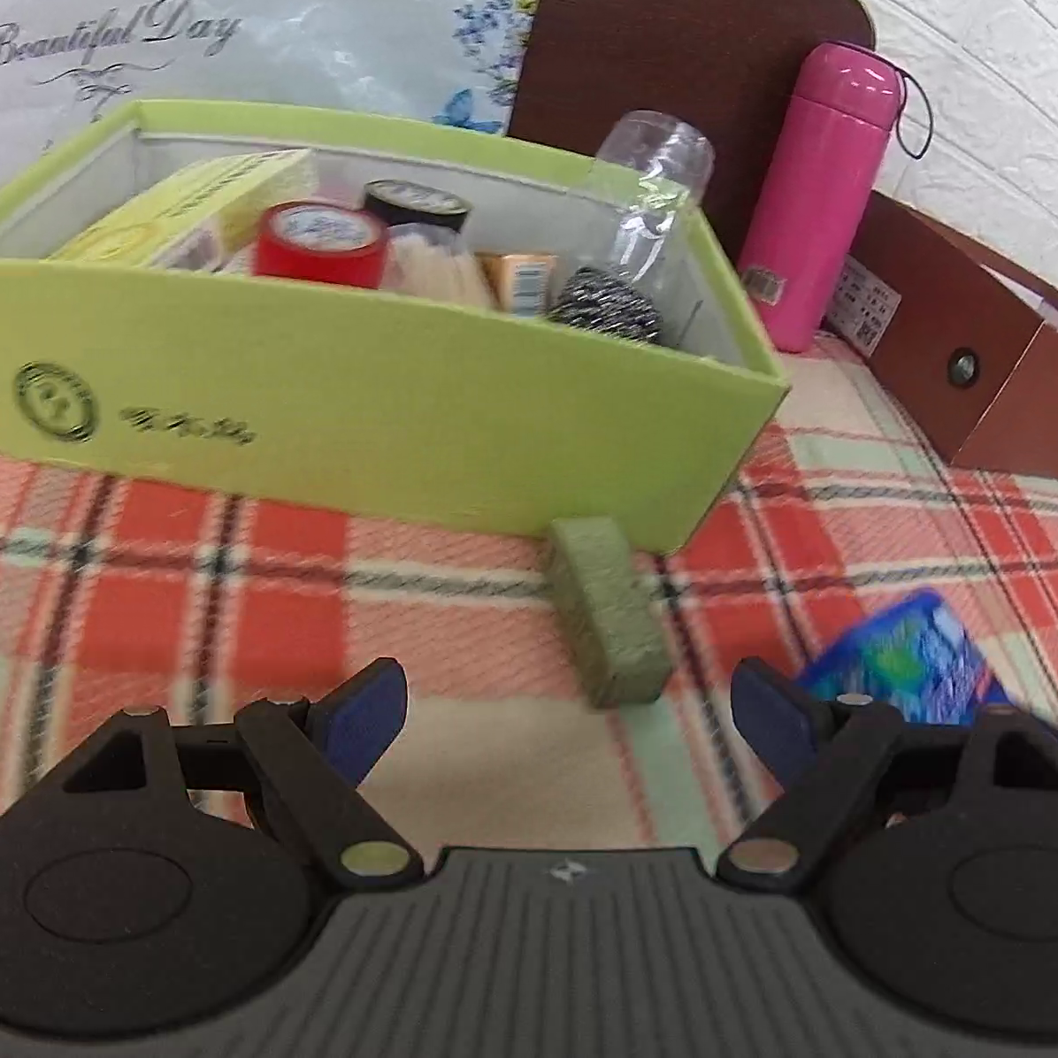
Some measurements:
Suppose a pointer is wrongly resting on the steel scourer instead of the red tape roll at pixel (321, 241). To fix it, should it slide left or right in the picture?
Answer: Left
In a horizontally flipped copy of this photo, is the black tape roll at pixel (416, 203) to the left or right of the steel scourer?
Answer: Right
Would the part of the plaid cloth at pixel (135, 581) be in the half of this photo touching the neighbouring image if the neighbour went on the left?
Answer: Yes
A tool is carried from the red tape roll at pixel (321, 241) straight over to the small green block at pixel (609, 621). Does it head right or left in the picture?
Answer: Right
